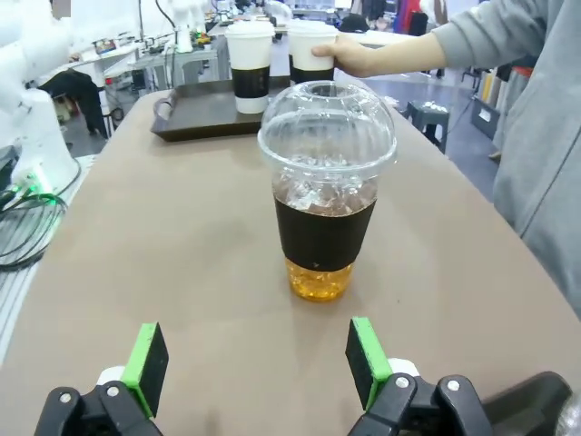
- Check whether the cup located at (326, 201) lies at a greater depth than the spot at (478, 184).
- No.
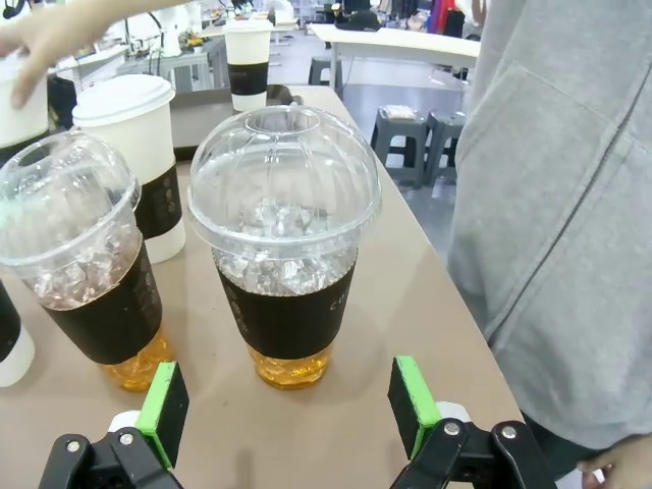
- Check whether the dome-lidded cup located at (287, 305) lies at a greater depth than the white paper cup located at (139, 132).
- No.
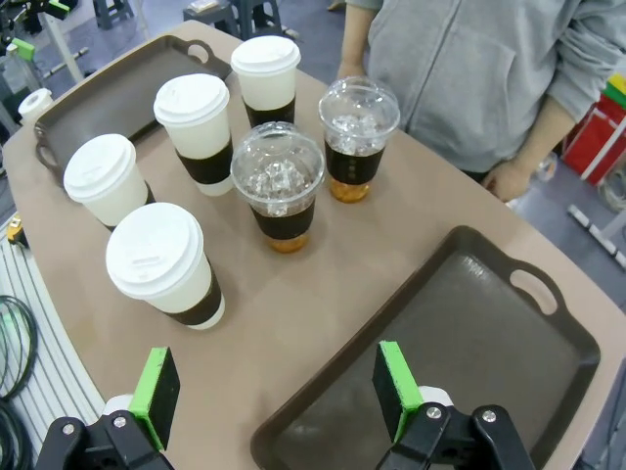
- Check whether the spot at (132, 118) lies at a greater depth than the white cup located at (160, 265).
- Yes.
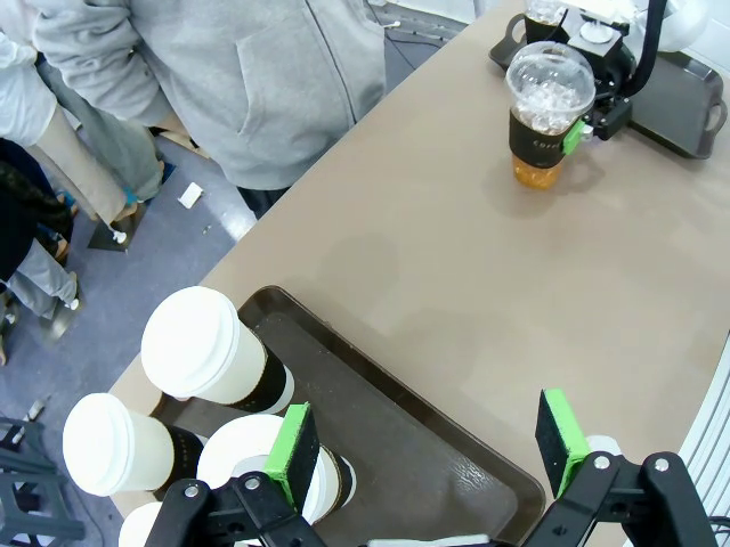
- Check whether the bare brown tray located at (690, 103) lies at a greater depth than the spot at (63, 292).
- No.
